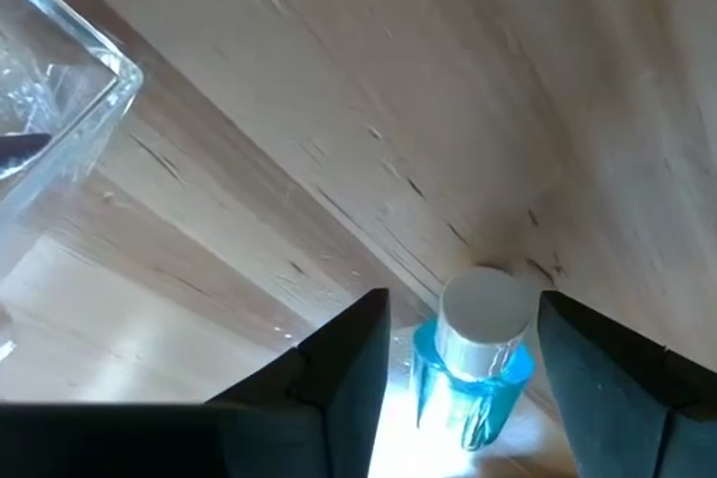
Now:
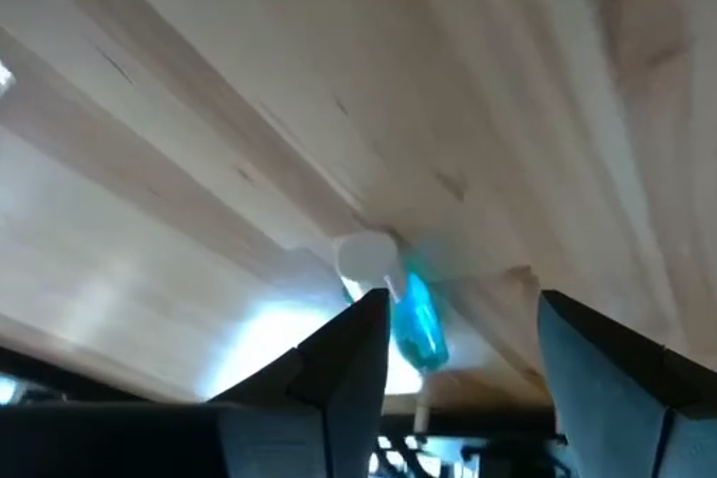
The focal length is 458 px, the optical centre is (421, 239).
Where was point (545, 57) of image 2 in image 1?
[670, 132]
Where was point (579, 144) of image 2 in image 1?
[702, 229]
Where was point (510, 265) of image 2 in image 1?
hidden
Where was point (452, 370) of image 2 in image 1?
[517, 456]
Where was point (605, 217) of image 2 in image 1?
out of view
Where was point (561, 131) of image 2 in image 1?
[679, 216]
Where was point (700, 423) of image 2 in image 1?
on the gripper
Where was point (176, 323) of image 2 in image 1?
hidden
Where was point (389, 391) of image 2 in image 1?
out of view
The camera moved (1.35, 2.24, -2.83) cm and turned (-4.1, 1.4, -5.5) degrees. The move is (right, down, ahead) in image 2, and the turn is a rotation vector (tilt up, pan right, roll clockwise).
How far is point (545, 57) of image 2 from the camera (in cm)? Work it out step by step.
Match in image 1: (670, 132)
Lens distortion: small
Corrected for the turn = (670, 132) rotated by (4.1, -1.4, 5.5) degrees = (671, 123)
Shift in x = 671 − 545 = 126 px
Pixels from centre = 671 − 421 = 250 px
Depth = (focal length × move right − pixels from centre × move ahead) / shift = (458 × 1.35 − 250 × (-2.83)) / 126 = (618.3 − (-707.5)) / 126 = 1325.8 / 126 = 10.5 cm
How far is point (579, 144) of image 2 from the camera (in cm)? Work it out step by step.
Match in image 1: (702, 229)
Lens distortion: small
Corrected for the turn = (702, 229) rotated by (4.1, -1.4, 5.5) degrees = (689, 223)
Shift in x = 689 − 579 = 110 px
Pixels from centre = 689 − 421 = 268 px
Depth = (focal length × move right − pixels from centre × move ahead) / shift = (458 × 1.35 − 268 × (-2.83)) / 110 = (618.3 − (-758.44)) / 110 = 1376.74 / 110 = 12.5 cm
